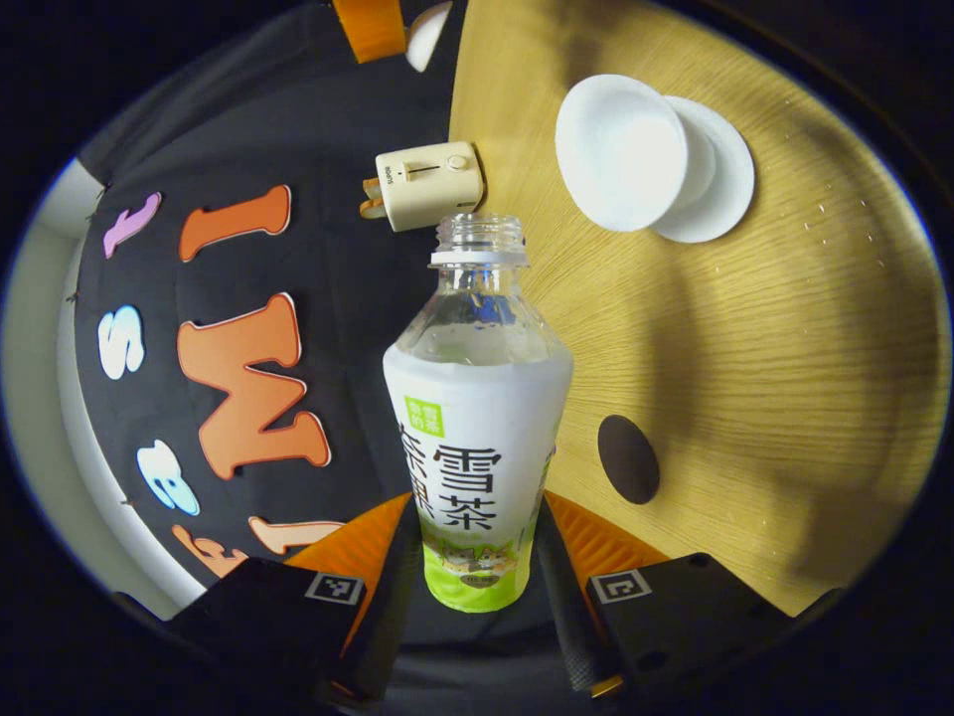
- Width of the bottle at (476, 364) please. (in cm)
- 4.9 centimetres.
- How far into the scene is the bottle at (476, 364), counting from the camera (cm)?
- 7.8 centimetres.
